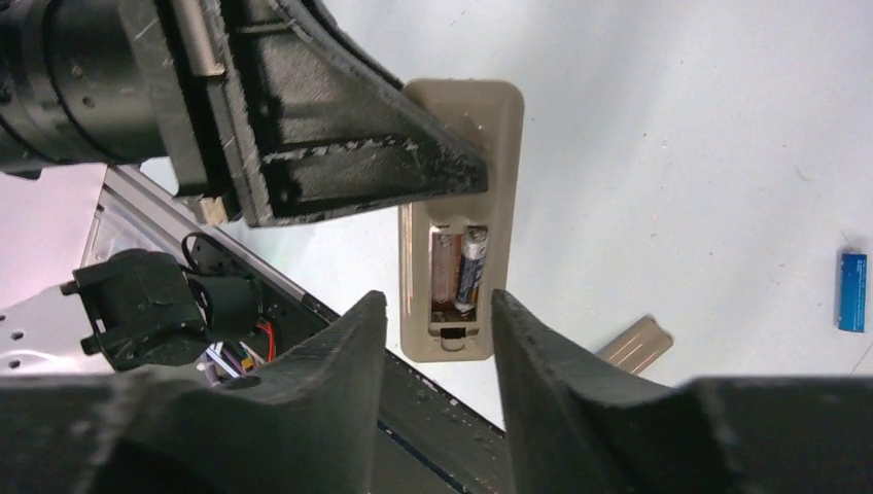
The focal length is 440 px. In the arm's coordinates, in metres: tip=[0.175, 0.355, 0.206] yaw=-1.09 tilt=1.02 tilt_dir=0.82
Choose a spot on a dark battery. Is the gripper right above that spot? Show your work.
Dark battery: pixel (474, 246)
Where the gripper would land: (485, 293)
Gap right in the image ≈ 0.000 m
Gap up in the image ≈ 0.019 m
Image right, in the arm's axes = (cos(yaw), sin(yaw)) = (cos(-1.09), sin(-1.09)) = (0.462, -0.887)
Image up, in the arm's axes = (-sin(yaw), cos(yaw)) = (0.887, 0.462)
Move = gap right × image right + gap up × image up = 0.000 × (0.462, -0.887) + 0.019 × (0.887, 0.462) = (0.017, 0.009) m
Goal = tip + move = (0.175, 0.355) + (0.017, 0.009) = (0.192, 0.364) m
Distance to move = √(0.017² + 0.009²) = 0.019 m
Lined up (within 0.02 m)? 0.019 < 0.02, so yes
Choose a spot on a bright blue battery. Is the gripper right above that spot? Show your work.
Bright blue battery: pixel (852, 261)
Where the gripper would land: (485, 293)
Gap right in the image ≈ 0.155 m
Gap up in the image ≈ 0.014 m
Image right, in the arm's axes = (cos(yaw), sin(yaw)) = (cos(-1.09), sin(-1.09)) = (0.462, -0.887)
Image up, in the arm's axes = (-sin(yaw), cos(yaw)) = (0.887, 0.462)
Move = gap right × image right + gap up × image up = 0.155 × (0.462, -0.887) + 0.014 × (0.887, 0.462) = (0.084, -0.131) m
Goal = tip + move = (0.175, 0.355) + (0.084, -0.131) = (0.259, 0.224) m
Distance to move = √(0.084² + (-0.131)²) = 0.156 m
Lined up (within 0.02 m)? 0.156 ≥ 0.02, so no
